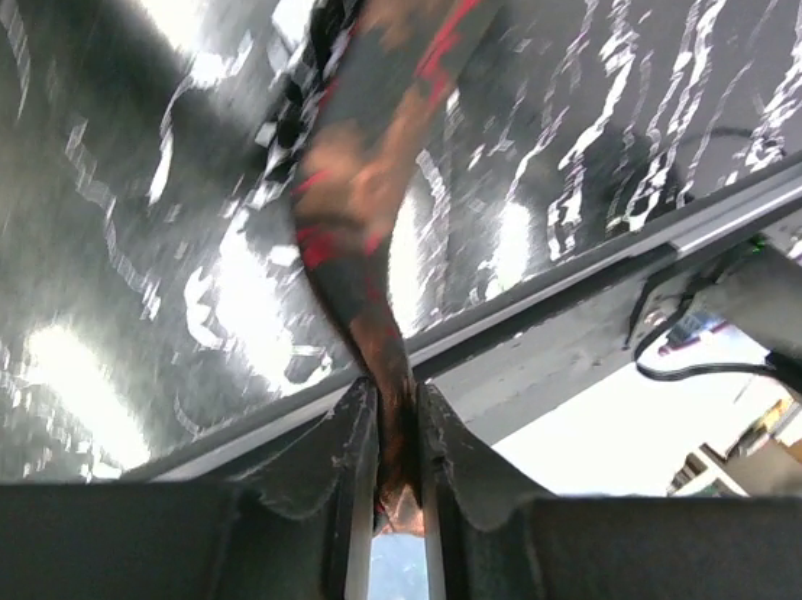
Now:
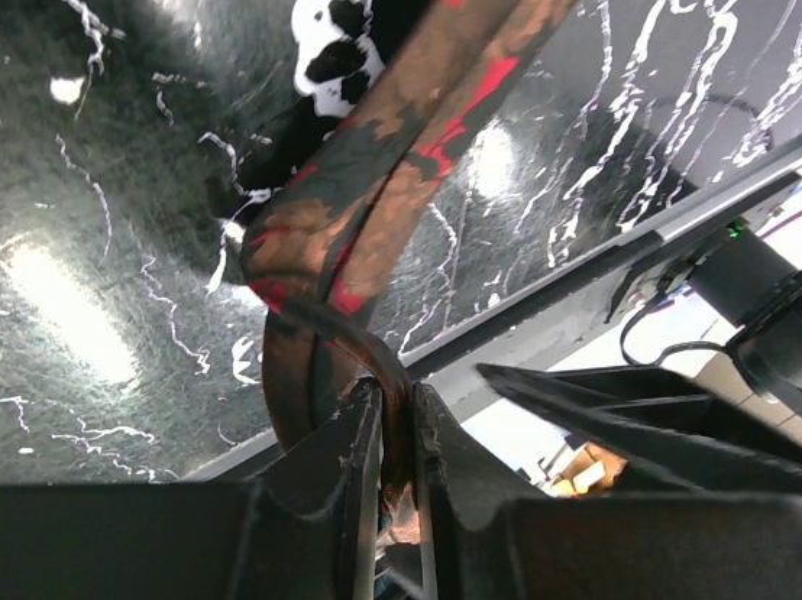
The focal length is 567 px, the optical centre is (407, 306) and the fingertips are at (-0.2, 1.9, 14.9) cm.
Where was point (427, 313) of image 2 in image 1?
[421, 289]
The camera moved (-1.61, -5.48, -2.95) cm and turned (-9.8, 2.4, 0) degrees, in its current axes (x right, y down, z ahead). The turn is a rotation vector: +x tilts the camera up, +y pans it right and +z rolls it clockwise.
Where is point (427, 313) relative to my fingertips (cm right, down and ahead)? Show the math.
Match in image 1: (421, 289)
Lens distortion: small
Without the rotation = (421, 289) rotated by (9.8, -2.4, 0) degrees = (397, 190)
Parallax in y = 190 − 313 = -123 px
Pixels from centre = 190 − 306 = -116 px
Depth = (focal length × move down − pixels from centre × move ahead) ÷ parallax = (567 × (-5.48) − (-116) × (-2.95)) ÷ (-123) = (-3107.16 − 342.2) ÷ (-123) = -3449.36 ÷ (-123) = 28.0 cm
Right of the camera = (x − centre x) × depth ÷ focal length = (427 − 407) × 28.0 ÷ 567 = 1.0 cm
Down from the camera = (y − centre y) × depth ÷ focal length = (313 − 306) × 28.0 ÷ 567 = 0.3 cm
From the fingertips = (right, down, depth) − fingertips = (1.0, 0.3, 28.0) − (-0.2, 1.9, 14.9) = (1.2, -1.6, 13.1) cm
Would closing now pinch that exact spot? no
